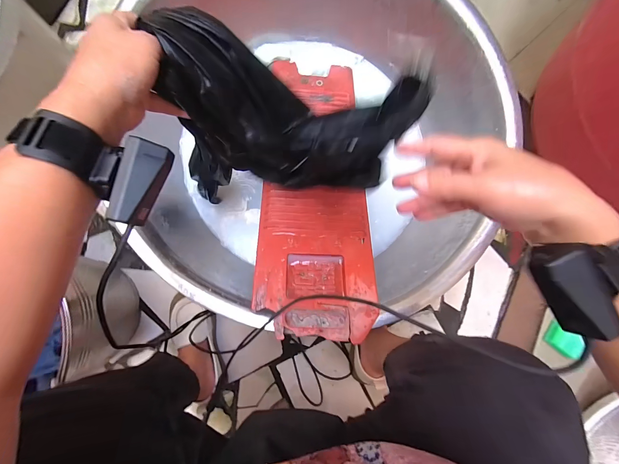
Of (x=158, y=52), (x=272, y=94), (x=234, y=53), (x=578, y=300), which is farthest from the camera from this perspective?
(x=272, y=94)

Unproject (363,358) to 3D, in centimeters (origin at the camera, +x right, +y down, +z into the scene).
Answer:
(11.4, 26.6, 57.9)

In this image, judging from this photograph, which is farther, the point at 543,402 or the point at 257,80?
the point at 257,80

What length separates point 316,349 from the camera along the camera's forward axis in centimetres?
67.0

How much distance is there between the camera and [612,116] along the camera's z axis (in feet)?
1.469

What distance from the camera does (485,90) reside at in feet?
1.794

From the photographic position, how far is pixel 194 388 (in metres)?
0.510

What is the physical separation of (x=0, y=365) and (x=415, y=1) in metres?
0.790

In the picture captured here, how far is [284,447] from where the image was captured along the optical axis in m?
0.297

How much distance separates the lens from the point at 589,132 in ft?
1.616

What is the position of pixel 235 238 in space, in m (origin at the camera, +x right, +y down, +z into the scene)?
(-0.168, 0.016, 0.627)

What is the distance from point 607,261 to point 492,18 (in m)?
0.771

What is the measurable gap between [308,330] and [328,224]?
0.602ft

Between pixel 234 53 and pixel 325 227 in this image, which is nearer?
pixel 234 53

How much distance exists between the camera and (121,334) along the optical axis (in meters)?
0.584

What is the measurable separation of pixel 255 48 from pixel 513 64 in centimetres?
63.7

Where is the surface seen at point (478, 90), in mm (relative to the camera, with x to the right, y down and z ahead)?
(338, -282, 553)

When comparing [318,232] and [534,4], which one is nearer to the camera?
[318,232]

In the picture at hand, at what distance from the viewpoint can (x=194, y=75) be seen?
25.4 centimetres

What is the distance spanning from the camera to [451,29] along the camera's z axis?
549 mm

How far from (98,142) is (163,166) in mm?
45

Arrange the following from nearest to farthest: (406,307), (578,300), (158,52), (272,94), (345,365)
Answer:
(578,300)
(158,52)
(272,94)
(406,307)
(345,365)

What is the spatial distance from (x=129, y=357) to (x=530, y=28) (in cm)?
122.6
